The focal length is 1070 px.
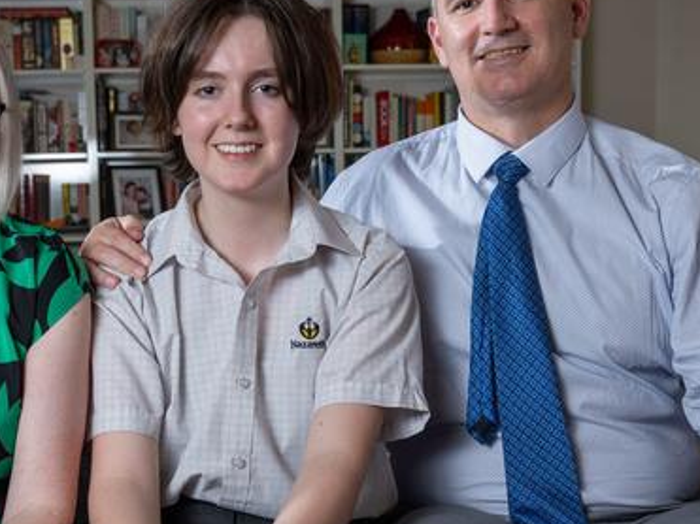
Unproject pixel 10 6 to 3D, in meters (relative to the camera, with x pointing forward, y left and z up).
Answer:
(4.85, 1.57, 1.19)

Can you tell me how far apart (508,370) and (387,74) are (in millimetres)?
3702

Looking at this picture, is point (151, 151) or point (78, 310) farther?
point (151, 151)

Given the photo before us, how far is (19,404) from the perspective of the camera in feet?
4.56

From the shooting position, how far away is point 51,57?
4.81m

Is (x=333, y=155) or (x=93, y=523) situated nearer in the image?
(x=93, y=523)

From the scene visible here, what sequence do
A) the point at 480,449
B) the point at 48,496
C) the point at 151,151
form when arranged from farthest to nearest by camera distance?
the point at 151,151 → the point at 480,449 → the point at 48,496

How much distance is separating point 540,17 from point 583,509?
2.53ft

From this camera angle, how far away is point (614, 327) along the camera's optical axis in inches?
64.8

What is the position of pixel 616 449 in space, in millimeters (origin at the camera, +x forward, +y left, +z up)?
(1621, -394, -279)

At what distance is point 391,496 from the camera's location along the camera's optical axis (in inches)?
61.0

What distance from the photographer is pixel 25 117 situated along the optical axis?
4872mm

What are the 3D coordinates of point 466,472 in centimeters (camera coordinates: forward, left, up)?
(163, -18, -32)

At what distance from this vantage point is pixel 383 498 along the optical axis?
1524 mm

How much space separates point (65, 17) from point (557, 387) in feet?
12.5

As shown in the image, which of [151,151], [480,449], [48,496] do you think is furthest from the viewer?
[151,151]

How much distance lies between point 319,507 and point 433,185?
2.22ft

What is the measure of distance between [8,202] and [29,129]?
11.8 ft

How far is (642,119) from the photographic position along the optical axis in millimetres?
5274

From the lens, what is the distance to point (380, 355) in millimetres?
1440

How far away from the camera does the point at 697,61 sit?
5.10 meters

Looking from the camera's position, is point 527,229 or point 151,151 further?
point 151,151

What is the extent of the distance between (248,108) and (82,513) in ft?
2.08
